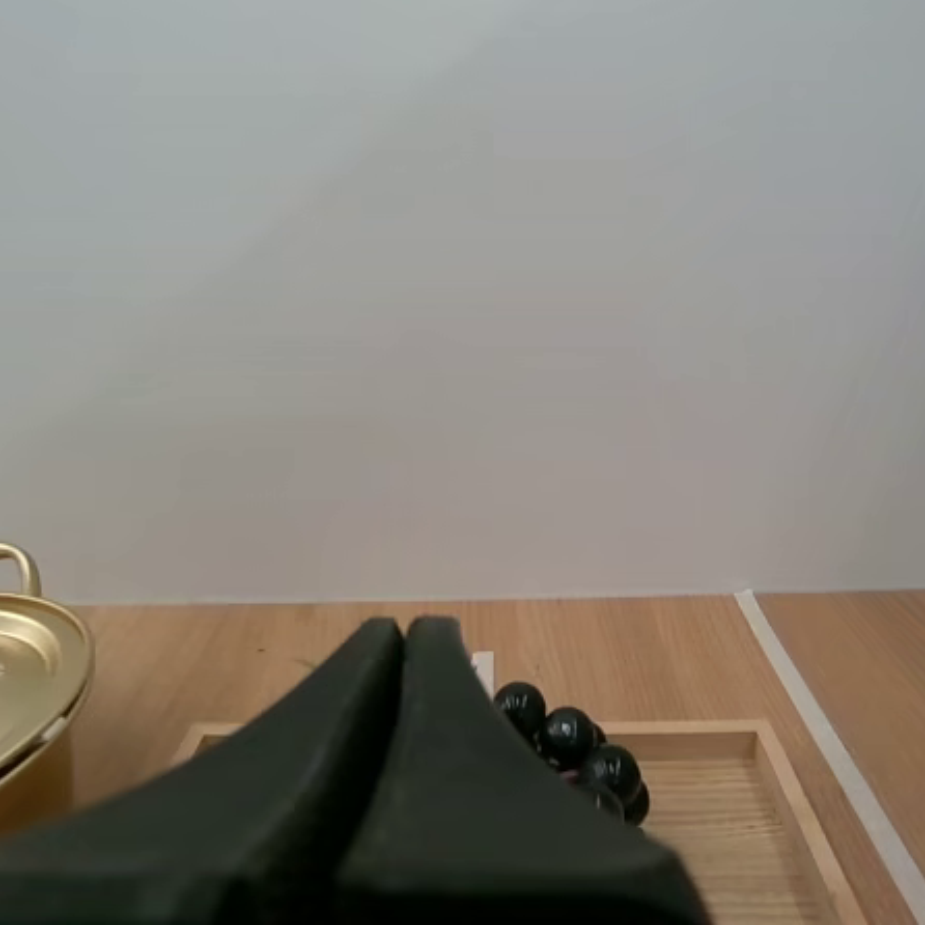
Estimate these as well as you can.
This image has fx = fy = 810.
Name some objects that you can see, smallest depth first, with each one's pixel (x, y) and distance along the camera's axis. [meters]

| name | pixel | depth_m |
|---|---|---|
| shiny black ball | [614, 768] | 0.280 |
| shiny black ball | [567, 735] | 0.291 |
| shiny black ball | [523, 704] | 0.302 |
| wooden tray | [729, 797] | 0.334 |

